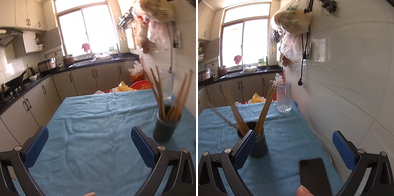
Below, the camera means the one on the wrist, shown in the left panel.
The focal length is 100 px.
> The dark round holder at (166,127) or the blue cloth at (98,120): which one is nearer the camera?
dark round holder
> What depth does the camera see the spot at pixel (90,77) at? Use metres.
1.520
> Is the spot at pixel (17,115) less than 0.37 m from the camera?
No.
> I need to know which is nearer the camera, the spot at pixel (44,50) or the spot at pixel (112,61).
spot at pixel (112,61)
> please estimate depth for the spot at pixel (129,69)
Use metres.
1.274
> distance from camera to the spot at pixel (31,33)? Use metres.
1.186
